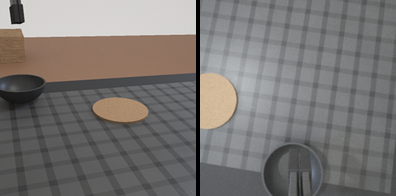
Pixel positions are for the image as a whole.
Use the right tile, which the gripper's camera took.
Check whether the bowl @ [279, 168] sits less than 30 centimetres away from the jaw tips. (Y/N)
Y

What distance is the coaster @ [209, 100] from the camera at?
about 28 centimetres

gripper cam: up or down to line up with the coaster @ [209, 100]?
up

